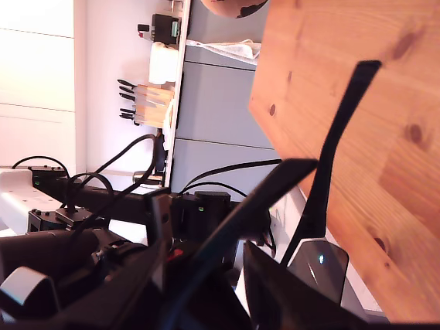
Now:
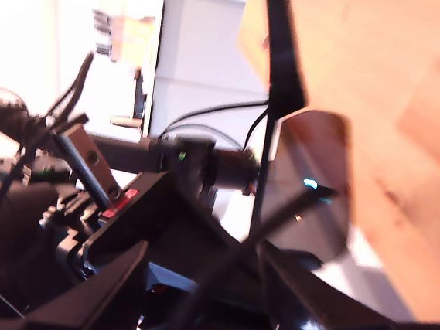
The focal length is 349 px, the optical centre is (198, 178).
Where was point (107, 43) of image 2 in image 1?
[131, 109]
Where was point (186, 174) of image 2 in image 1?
[206, 228]
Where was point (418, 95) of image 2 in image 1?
[392, 157]
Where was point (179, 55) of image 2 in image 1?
[198, 116]
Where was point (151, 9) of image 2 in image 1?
[171, 77]
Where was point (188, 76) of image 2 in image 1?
[206, 134]
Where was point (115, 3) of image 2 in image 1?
[138, 73]
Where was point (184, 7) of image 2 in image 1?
[201, 74]
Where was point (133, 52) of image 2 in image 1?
[155, 115]
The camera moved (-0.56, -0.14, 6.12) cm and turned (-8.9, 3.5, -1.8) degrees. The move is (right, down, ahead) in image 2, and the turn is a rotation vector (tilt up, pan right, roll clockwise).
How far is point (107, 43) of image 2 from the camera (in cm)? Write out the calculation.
In image 1: (131, 109)
Lens distortion: small
With the camera's turn undone = (131, 109) rotated by (8.9, -3.5, 1.8) degrees = (108, 46)
Disparity in y = 46 - 43 = 3 px, too small to triangulate
Estimated depth ≈ 320.7 cm
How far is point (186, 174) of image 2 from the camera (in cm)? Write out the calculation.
In image 1: (206, 228)
Lens distortion: small
With the camera's turn undone = (206, 228) rotated by (8.9, -3.5, 1.8) degrees = (184, 173)
Disparity in x = 184 - 186 = -2 px, too small to triangulate
Estimated depth ≈ 47.5 cm
